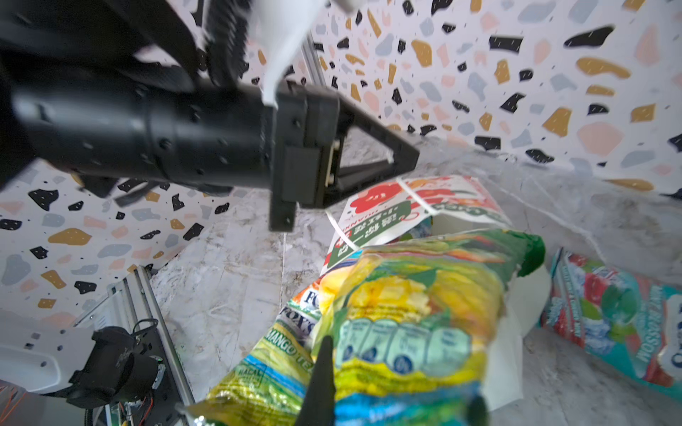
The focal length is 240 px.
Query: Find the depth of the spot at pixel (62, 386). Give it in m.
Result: ~0.300 m
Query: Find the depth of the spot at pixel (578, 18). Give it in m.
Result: ~0.349 m
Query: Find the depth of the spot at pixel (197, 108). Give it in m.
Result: ~0.117 m
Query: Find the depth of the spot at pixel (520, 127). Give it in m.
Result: ~0.491 m
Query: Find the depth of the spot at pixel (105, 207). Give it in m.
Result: ~0.552 m
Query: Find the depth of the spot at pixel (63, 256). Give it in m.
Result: ~0.530 m
